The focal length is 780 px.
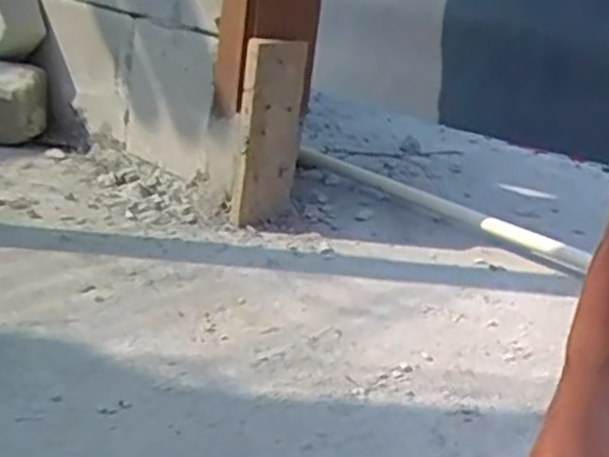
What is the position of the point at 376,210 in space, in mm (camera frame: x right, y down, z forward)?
(100, -25, 1084)

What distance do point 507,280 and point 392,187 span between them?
304 millimetres

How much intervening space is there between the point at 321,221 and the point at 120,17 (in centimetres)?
39.3

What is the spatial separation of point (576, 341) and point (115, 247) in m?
0.650

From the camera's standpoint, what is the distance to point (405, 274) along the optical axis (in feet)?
2.963

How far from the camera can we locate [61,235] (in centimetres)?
87.4

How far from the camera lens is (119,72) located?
1075 mm

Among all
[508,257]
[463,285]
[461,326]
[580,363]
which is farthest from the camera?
[508,257]

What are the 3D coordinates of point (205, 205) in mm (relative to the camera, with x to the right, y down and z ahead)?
(-123, -29, 975)

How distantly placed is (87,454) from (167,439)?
0.182 ft

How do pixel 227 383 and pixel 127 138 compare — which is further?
pixel 127 138

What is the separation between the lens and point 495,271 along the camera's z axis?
0.934 metres

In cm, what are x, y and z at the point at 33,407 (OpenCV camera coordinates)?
(-19.7, 13.1, 57.5)

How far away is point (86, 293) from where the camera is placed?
74.6cm

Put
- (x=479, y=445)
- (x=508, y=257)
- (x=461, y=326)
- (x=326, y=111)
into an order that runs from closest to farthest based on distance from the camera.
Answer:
(x=479, y=445), (x=461, y=326), (x=508, y=257), (x=326, y=111)

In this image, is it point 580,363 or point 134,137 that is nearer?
point 580,363

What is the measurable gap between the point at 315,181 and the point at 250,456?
2.076 ft

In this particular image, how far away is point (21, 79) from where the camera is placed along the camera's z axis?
113.4 centimetres

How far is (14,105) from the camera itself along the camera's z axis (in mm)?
1124

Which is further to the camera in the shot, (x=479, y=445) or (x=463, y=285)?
(x=463, y=285)

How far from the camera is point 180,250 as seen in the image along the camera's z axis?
88.0cm

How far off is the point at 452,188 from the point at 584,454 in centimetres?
97.1

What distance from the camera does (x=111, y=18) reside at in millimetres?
1086
